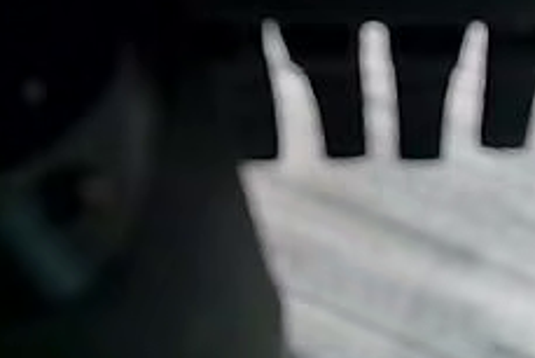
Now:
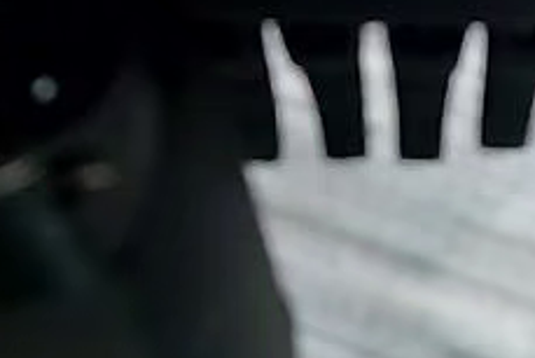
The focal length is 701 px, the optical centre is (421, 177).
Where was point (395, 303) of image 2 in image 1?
[444, 293]
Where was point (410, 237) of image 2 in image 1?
[460, 228]
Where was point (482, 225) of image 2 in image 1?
[534, 219]
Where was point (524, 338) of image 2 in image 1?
out of view
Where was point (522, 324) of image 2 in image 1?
out of view
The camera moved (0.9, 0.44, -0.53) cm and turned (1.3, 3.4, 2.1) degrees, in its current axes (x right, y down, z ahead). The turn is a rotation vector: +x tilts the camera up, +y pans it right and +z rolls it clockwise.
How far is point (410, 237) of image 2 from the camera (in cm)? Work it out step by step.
Match in image 1: (460, 228)
Lens distortion: small
Without the rotation = (460, 228) rotated by (-1.3, -3.4, -2.1) degrees = (421, 243)
Parallax in x = 421 - 410 = 11 px
Pixels from centre = 421 - 421 = 0 px
Depth = (focal length * move right - pixels from centre * move ahead) / parallax = (701 * 0.9 - 0 * (-0.53)) / 11 = (630.9 - 0) / 11 = 630.9 / 11 = 57.4 cm
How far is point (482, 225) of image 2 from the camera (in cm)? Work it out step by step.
Match in image 1: (534, 219)
Lens distortion: small
Without the rotation = (534, 219) rotated by (-1.3, -3.4, -2.1) degrees = (494, 231)
Parallax in x = 494 - 482 = 12 px
Pixels from centre = 494 - 421 = 73 px
Depth = (focal length * move right - pixels from centre * move ahead) / parallax = (701 * 0.9 - 73 * (-0.53)) / 12 = (630.9 - (-38.69)) / 12 = 669.59 / 12 = 55.8 cm
